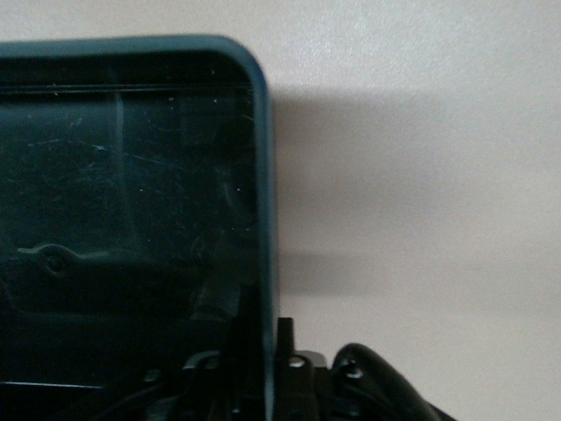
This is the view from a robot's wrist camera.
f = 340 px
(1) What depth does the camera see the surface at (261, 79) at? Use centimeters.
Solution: 9.6 cm
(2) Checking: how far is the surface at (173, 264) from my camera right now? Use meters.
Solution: 0.211 m
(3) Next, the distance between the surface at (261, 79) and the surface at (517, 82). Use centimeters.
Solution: 14.7 cm
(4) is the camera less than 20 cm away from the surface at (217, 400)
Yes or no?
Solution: yes
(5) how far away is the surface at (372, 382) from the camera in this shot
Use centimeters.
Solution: 10.3 cm
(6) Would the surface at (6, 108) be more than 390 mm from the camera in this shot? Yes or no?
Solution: no
